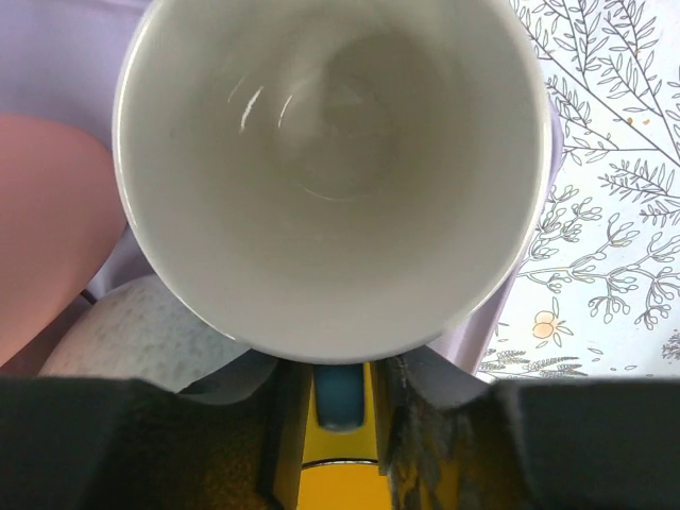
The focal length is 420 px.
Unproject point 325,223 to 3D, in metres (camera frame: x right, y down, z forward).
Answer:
(-0.006, -0.011, 0.128)

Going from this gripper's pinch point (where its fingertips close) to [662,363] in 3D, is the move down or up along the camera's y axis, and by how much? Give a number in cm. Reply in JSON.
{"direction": "down", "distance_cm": 3.8}

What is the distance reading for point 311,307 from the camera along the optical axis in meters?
0.097

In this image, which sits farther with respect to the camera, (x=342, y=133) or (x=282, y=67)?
(x=342, y=133)

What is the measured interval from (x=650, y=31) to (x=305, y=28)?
0.140 meters

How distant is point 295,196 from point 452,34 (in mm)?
68

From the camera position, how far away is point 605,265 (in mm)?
200

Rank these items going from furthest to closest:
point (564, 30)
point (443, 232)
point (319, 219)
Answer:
point (564, 30), point (319, 219), point (443, 232)

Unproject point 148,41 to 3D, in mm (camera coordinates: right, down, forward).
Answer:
(-37, -41, 77)

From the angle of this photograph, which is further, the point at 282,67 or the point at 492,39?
the point at 282,67

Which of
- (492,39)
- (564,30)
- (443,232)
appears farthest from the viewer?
(564,30)

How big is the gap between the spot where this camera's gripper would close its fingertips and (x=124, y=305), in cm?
8.6

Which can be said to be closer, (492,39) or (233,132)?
(492,39)

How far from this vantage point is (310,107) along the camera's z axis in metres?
0.138

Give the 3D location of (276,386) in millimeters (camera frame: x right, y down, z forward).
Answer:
(-12, 23, 75)

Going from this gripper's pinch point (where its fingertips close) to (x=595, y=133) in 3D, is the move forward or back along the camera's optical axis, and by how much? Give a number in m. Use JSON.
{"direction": "forward", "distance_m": 0.024}

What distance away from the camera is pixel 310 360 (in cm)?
8.9

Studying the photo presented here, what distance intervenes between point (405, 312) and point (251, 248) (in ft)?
0.138

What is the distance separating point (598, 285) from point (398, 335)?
163 mm

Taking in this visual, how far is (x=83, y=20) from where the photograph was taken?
16.3 cm

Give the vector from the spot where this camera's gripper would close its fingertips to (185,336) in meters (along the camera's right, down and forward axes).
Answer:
(-0.059, 0.010, 0.007)

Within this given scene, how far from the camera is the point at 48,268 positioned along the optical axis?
0.429ft

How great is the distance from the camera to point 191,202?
0.315ft

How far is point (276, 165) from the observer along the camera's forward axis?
0.445 feet

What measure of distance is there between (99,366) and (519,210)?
0.139 m

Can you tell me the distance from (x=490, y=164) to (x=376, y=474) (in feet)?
0.363

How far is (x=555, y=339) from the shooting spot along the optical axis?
22.1cm
